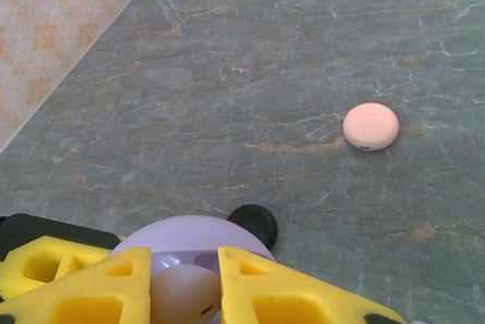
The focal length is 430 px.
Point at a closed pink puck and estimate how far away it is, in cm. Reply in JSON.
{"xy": [370, 127], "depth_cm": 39.6}
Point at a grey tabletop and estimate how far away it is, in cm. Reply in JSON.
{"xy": [292, 46], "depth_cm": 53.2}
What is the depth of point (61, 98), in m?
0.66
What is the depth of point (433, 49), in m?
0.45
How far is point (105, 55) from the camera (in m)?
0.69
